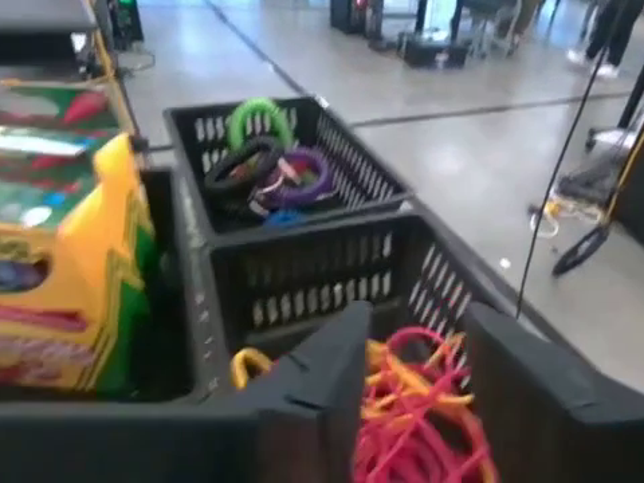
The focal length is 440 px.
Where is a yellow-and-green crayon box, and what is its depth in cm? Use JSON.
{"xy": [57, 254], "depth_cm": 12.9}
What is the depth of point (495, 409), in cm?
8.3
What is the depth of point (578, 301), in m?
1.750
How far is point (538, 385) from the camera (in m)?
0.066
